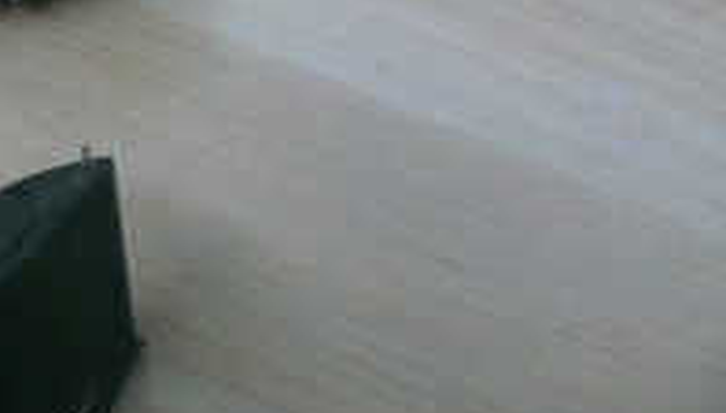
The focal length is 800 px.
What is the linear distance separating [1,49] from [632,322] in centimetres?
9.6

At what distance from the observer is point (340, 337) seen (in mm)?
100

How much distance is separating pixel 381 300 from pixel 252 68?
0.039m

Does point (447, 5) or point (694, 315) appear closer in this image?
point (694, 315)

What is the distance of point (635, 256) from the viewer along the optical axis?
0.101m

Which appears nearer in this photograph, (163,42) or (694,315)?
(694,315)

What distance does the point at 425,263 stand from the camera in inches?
4.03

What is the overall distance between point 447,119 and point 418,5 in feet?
0.066

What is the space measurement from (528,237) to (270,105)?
4.0cm

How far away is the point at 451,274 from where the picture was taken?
0.102 m

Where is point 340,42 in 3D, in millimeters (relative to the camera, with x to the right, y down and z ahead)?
(-3, -24, 117)

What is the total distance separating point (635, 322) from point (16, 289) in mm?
69

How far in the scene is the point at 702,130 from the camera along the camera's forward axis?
0.107m

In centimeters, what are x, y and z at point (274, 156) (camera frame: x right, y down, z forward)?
(-1.2, -0.7, 11.0)

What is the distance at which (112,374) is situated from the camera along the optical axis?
96mm

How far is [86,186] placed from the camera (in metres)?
0.076

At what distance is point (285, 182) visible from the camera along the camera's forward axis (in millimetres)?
108

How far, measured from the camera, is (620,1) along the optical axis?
0.117 meters

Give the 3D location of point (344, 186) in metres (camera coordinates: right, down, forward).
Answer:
(-0.002, -0.003, 0.107)
